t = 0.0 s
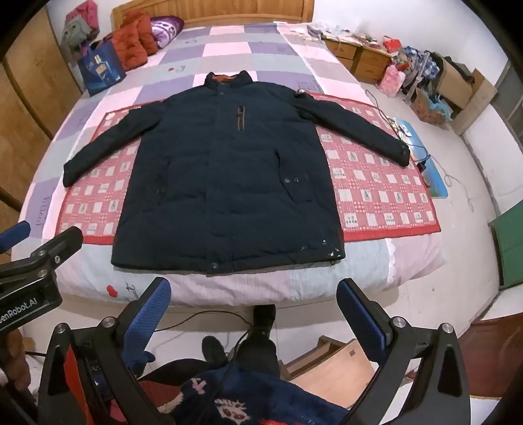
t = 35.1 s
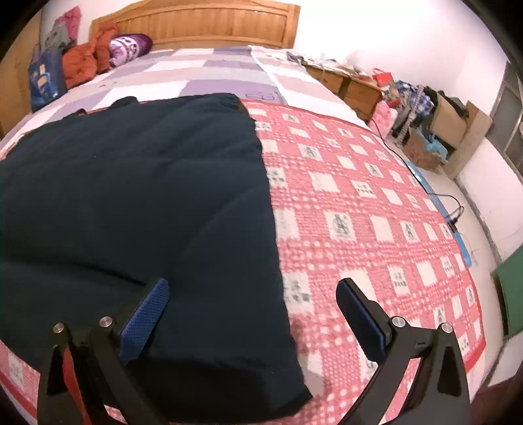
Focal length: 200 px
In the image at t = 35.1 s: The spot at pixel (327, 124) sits 462 millimetres from the camera.
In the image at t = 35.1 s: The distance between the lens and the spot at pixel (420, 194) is 371 millimetres.
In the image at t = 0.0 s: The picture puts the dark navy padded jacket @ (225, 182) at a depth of 541 millimetres.
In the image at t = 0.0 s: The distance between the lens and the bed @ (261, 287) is 467 millimetres.
